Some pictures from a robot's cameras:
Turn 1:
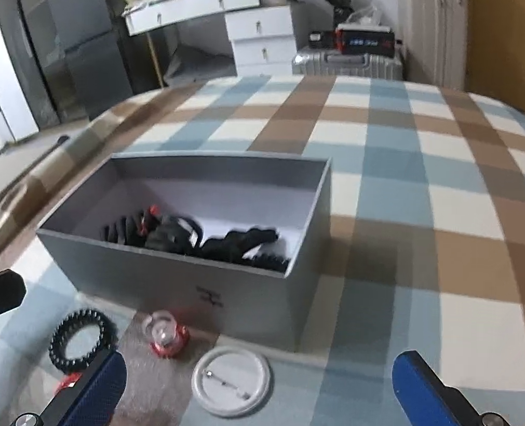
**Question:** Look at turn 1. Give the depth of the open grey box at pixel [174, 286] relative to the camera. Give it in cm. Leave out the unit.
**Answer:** 15.7

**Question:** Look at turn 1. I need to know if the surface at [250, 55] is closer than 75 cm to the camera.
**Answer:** No.

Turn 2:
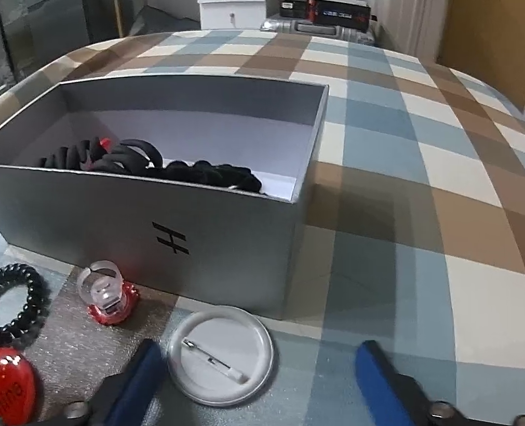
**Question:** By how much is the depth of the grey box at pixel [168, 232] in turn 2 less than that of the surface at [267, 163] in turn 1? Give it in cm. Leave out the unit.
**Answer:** 10.2

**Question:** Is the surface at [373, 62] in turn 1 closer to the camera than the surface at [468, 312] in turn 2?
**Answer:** No.

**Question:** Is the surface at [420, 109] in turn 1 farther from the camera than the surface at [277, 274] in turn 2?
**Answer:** Yes.

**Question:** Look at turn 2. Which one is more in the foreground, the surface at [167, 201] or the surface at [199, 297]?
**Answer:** surface at [167, 201]

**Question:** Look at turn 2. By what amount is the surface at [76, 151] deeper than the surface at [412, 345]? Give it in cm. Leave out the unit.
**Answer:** 2.9

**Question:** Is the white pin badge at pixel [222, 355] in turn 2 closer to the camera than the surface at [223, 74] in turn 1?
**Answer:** Yes.

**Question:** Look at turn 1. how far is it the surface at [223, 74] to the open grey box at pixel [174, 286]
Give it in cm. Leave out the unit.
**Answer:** 186.3

